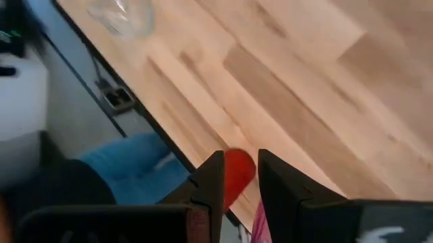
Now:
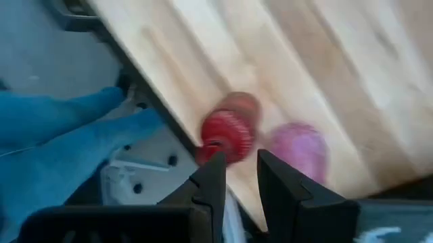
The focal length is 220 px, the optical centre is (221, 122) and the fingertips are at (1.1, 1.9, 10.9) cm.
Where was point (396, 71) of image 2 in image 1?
[365, 124]
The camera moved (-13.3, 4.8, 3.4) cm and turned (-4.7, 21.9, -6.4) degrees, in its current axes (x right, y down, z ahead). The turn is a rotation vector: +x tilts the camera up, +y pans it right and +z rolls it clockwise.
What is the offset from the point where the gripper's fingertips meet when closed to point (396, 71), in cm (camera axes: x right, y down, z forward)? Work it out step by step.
Match in image 1: (365, 124)
Lens distortion: small
Without the rotation = (365, 124) rotated by (4.7, -21.9, 6.4) degrees = (265, 116)
Disparity in x = 265 - 396 = -131 px
Pixels from centre = 265 - 221 = 44 px
Depth = (focal length × move right - pixels from centre × move ahead) / disparity = (220 × (-13.3) - 44 × 3.4) / (-131) = (-2926 - 149.6) / (-131) = -3075.6 / (-131) = 23.5 cm
Right of the camera ≈ 18.9 cm
Down from the camera ≈ -5.5 cm
From the fingertips = (right, down, depth) - fingertips = (18.9, -5.5, 23.5) - (1.1, 1.9, 10.9) = (17.8, -7.4, 12.6) cm
If I closed now, would that point be between the fingertips? no
